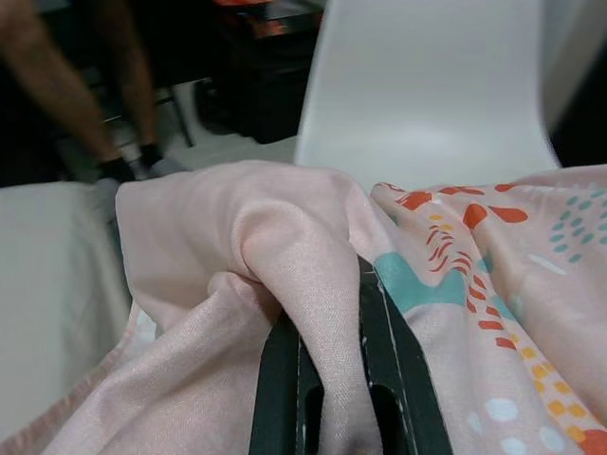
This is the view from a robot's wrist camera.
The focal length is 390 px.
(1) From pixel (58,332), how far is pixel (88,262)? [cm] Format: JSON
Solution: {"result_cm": 17.4}
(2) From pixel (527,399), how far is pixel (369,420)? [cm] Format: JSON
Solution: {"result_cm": 5.7}
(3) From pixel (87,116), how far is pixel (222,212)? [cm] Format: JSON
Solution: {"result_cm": 100.8}
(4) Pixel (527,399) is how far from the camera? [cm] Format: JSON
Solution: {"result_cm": 9.7}
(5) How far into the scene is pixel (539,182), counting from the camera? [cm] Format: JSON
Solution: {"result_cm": 19.5}
